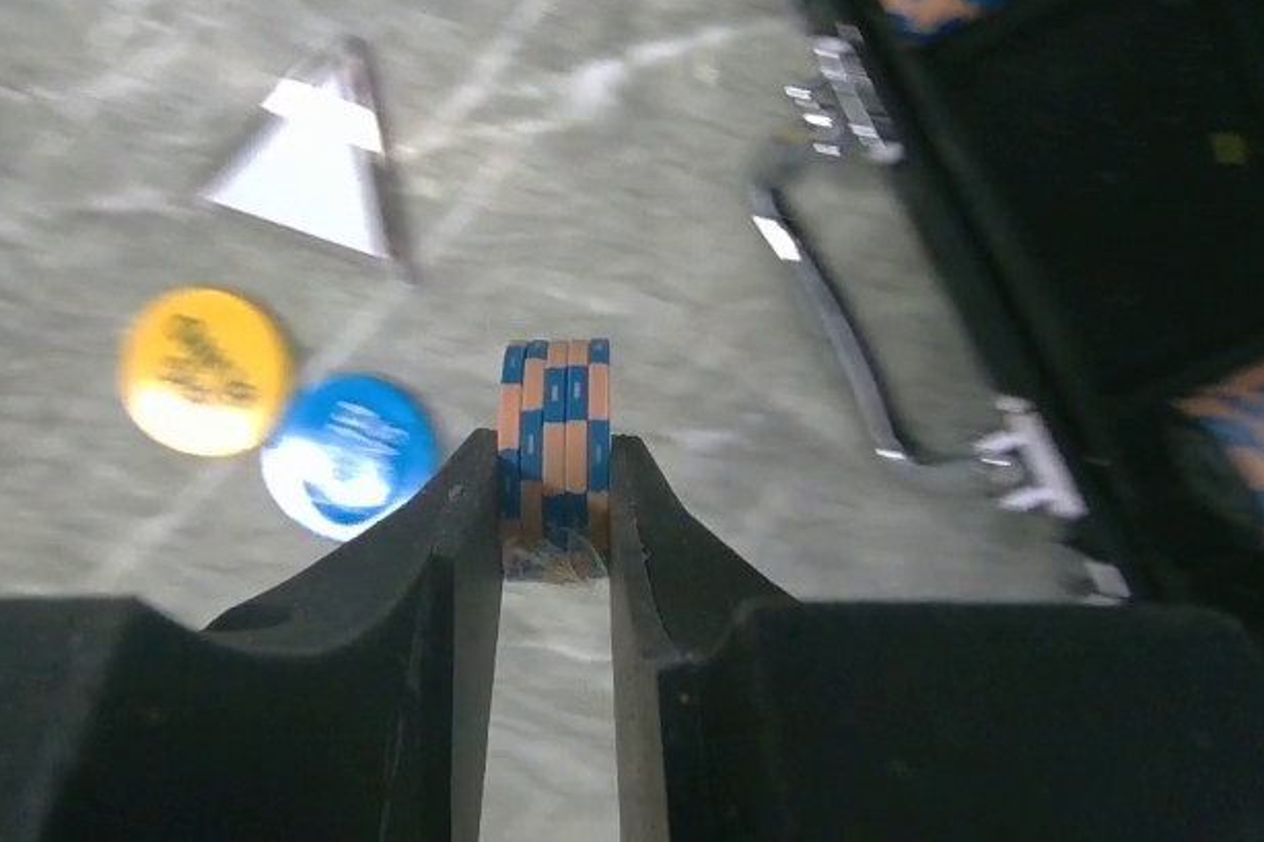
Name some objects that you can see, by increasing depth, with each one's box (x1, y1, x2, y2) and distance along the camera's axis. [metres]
- white triangular object: [204, 39, 399, 259], 0.253 m
- blue round disc: [261, 375, 441, 541], 0.260 m
- yellow round disc: [119, 288, 294, 457], 0.263 m

